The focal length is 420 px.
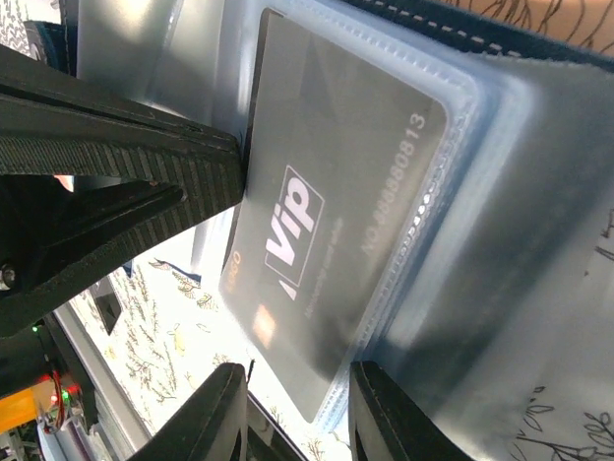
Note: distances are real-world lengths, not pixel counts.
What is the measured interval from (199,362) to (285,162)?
0.121 metres

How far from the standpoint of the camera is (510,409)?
3.16 inches

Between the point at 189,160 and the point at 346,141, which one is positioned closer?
the point at 346,141

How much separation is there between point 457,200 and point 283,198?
43mm

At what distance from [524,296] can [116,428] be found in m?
0.349

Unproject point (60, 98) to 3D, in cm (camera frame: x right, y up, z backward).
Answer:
(-5.7, 3.1, -9.6)

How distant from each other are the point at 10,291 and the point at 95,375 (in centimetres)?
28.7

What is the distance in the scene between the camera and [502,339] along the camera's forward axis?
0.254ft

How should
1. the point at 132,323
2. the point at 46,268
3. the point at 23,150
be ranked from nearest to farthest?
1. the point at 23,150
2. the point at 46,268
3. the point at 132,323

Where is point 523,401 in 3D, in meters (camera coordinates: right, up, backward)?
(0.040, -0.031, -0.078)

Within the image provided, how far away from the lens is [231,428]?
7.8 cm

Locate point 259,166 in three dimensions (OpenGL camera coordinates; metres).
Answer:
(-0.012, 0.016, -0.104)

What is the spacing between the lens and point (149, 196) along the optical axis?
0.372 ft

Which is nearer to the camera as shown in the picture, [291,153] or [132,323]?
[291,153]

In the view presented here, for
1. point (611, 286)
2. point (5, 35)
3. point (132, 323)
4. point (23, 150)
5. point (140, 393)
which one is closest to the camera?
point (611, 286)

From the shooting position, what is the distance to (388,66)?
2.65 inches

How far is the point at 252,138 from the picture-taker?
10.4 centimetres

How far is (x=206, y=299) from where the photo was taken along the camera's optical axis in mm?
162

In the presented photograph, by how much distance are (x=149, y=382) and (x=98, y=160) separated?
7.51 inches

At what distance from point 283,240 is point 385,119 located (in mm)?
42

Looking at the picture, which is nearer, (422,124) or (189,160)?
(422,124)

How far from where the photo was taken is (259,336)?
11.8 cm

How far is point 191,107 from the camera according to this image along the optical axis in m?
0.121
